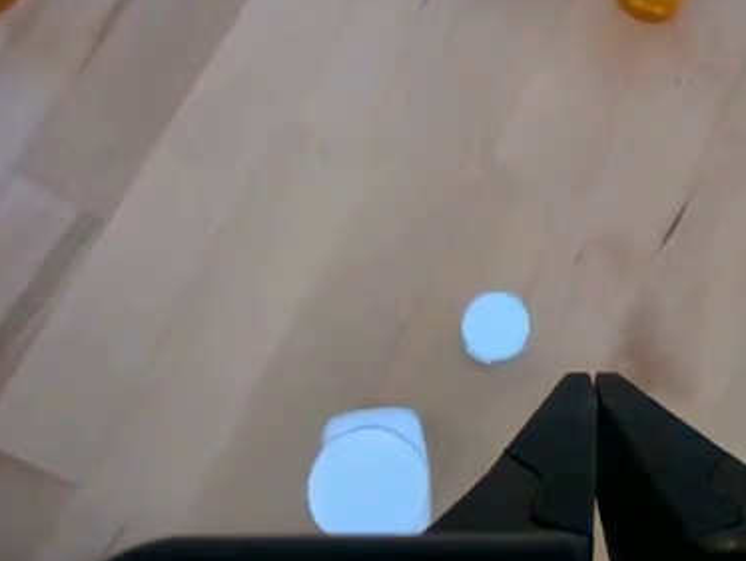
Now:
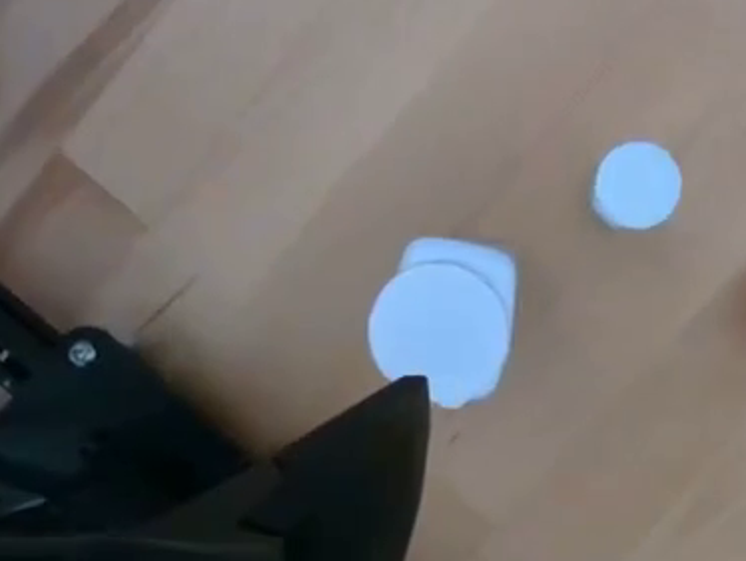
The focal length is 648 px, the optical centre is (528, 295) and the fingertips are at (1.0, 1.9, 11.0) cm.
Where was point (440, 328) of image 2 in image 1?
[369, 482]
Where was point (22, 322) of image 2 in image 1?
out of view
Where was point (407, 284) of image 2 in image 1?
[332, 455]
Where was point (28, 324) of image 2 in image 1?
out of view
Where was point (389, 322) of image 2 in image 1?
[325, 490]
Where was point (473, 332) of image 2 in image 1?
[396, 476]
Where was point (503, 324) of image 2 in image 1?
[420, 463]
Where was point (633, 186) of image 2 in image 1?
[493, 328]
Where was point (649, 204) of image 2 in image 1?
[509, 338]
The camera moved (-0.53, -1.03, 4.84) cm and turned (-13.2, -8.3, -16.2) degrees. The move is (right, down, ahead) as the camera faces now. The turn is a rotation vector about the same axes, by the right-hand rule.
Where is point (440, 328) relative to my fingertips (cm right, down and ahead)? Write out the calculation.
Same point in image 1: (369, 482)
Lens distortion: small
Corrected for the turn = (369, 482) rotated by (13.2, 8.3, 16.2) degrees = (446, 291)
Disparity in y = 291 - 328 = -37 px
Pixels from centre = 291 - 295 = -4 px
Depth = (focal length × move down - pixels from centre × move ahead) / disparity = (648 × (-1.03) - (-4) × 4.84) / (-37) = (-667.44 - (-19.36)) / (-37) = -648.08 / (-37) = 17.5 cm
Right of the camera = (x - centre x) × depth / focal length = (440 - 528) × 17.5 / 648 = -2.4 cm
Down from the camera = (y - centre y) × depth / focal length = (328 - 295) × 17.5 / 648 = 0.9 cm
From the fingertips = (right, down, depth) - fingertips = (-2.4, 0.9, 17.5) - (1.0, 1.9, 11.0) = (-3.4, -1.0, 6.5) cm
Would the fingertips close on that exact spot? no
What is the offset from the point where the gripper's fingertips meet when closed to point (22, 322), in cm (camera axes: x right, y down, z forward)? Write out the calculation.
Same point in image 1: out of view, so can't triangulate
Estimated depth ≈ 25.8 cm
Right of the camera ≈ -20.4 cm
Down from the camera ≈ 1.1 cm
From the fingertips = (right, down, depth) - fingertips = (-20.4, 1.1, 25.8) - (1.0, 1.9, 11.0) = (-21.4, -0.8, 14.8) cm
Would the fingertips close on that exact spot? no
